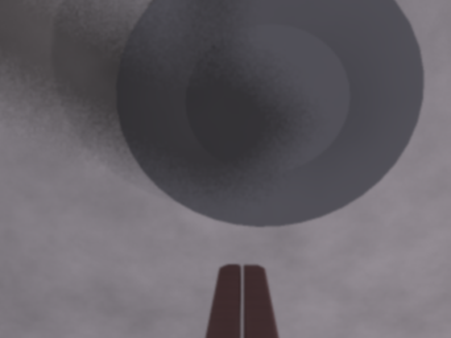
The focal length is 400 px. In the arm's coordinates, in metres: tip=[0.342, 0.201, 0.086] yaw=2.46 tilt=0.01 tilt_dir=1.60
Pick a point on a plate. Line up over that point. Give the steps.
Plate: at (269, 87)
Spot straight below the gripper: (240, 105)
Error right in the picture ≈ 0.017 m
Error up in the picture ≈ 0.011 m
Picture right, in the arm's axes = (cos(yaw), sin(yaw)) = (cos(2.46), sin(2.46)) = (-0.777, 0.630)
Picture up, in the arm's axes = (-sin(yaw), cos(yaw)) = (-0.630, -0.777)
Move = error right × picture right + error up × picture up = 0.017 × (-0.777, 0.630) + 0.011 × (-0.630, -0.777) = (-0.020, 0.002) m
New position = tip + move = (0.342, 0.201) + (-0.020, 0.002) = (0.322, 0.203) m
Length of the move = √((-0.020)² + 0.002²) = 0.02010 m
Lined up before the move (within 0.02 m)? 0.02010 ≥ 0.02, so no
